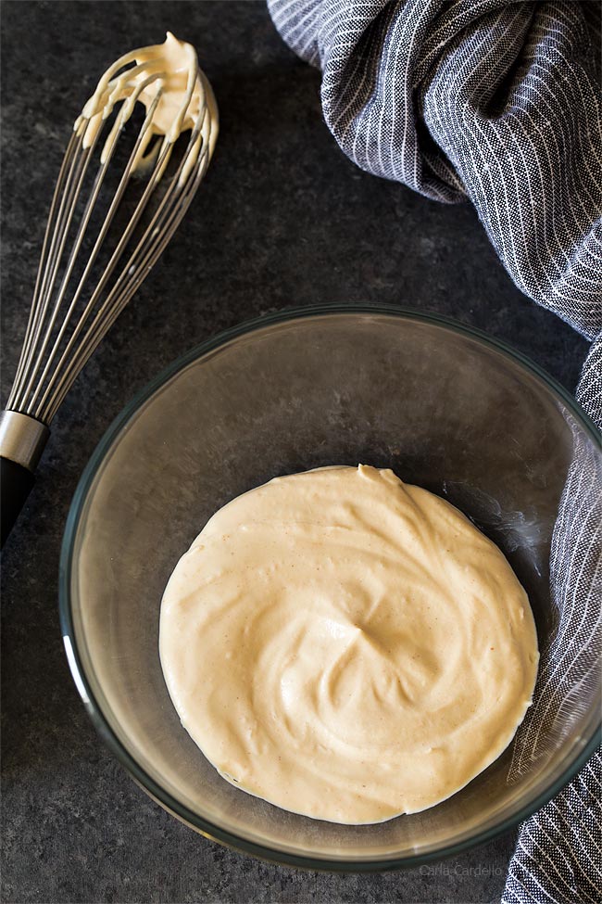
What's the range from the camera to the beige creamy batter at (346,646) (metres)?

0.509 m, roughly.

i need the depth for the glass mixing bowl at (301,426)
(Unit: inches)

About 21.7 in.

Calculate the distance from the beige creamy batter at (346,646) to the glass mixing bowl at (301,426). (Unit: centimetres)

I get 9.6 cm.

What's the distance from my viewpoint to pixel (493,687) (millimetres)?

Roughly 512 mm.

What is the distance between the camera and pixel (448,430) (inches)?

Around 21.5 in.

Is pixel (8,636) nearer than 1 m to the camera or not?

Yes

